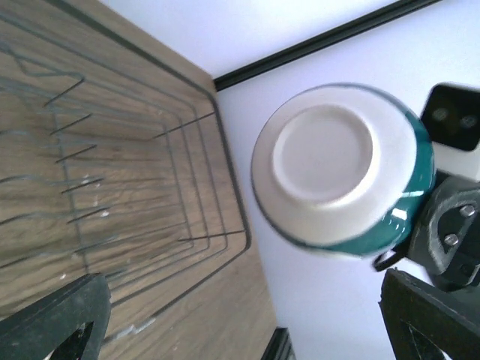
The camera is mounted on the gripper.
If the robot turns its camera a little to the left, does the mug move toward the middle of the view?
No
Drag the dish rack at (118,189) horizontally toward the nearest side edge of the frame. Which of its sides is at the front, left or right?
Left
